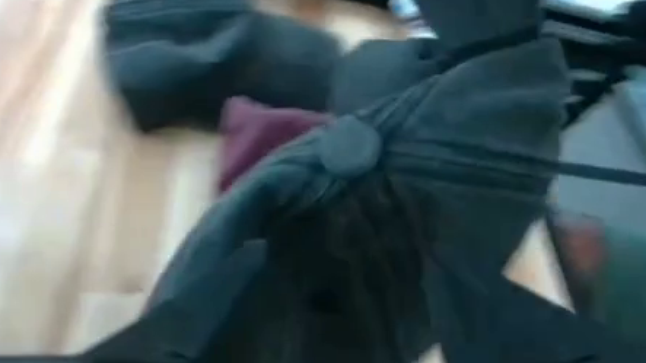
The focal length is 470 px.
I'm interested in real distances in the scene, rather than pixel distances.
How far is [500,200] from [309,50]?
0.961 feet

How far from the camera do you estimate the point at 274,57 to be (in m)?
0.390

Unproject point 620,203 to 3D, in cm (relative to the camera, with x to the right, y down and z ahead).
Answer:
(111.0, 8.2, 179.2)

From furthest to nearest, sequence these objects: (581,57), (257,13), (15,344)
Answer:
(581,57) > (257,13) > (15,344)

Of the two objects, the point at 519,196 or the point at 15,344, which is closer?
the point at 519,196

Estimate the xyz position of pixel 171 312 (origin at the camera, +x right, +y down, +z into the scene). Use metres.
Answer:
(-0.023, 0.020, 0.069)

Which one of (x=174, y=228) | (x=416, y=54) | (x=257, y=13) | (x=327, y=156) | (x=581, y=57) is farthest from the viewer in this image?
(x=581, y=57)

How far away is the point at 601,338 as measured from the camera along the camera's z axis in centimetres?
6.4

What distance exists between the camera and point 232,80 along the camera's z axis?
368 millimetres

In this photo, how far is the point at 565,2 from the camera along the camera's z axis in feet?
2.026

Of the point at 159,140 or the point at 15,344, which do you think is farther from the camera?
the point at 159,140

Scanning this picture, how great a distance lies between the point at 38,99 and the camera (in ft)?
1.160

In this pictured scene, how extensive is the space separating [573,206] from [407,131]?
1.794 meters

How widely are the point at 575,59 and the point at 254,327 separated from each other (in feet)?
2.121

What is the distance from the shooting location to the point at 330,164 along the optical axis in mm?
131

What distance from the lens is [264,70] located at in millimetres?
384

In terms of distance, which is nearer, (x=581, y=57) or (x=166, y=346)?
(x=166, y=346)

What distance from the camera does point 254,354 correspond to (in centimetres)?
9.0

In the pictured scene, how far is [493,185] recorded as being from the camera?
141 mm

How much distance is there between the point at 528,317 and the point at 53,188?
1.082 ft

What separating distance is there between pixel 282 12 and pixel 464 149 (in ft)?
1.320

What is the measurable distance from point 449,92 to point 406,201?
0.035 m

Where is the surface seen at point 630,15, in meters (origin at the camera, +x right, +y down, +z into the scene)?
(0.396, -0.214, 0.621)
